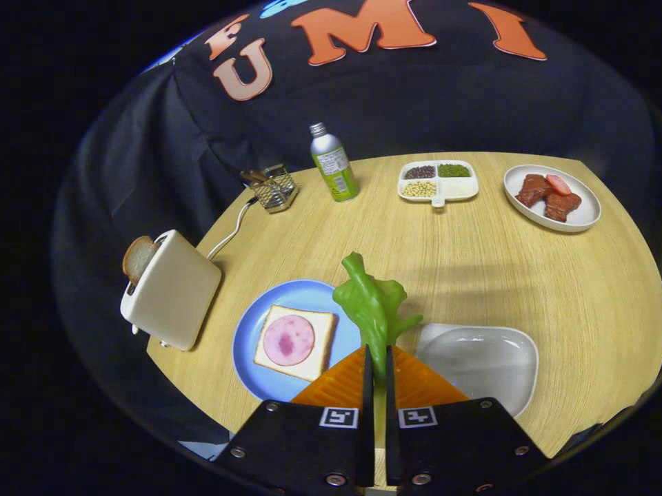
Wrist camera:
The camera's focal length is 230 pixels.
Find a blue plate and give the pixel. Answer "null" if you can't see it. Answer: <256, 327>
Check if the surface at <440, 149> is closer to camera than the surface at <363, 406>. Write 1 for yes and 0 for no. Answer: 0
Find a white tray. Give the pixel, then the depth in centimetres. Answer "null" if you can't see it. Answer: <484, 358>, 16.9 centimeters
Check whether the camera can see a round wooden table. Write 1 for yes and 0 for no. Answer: 1
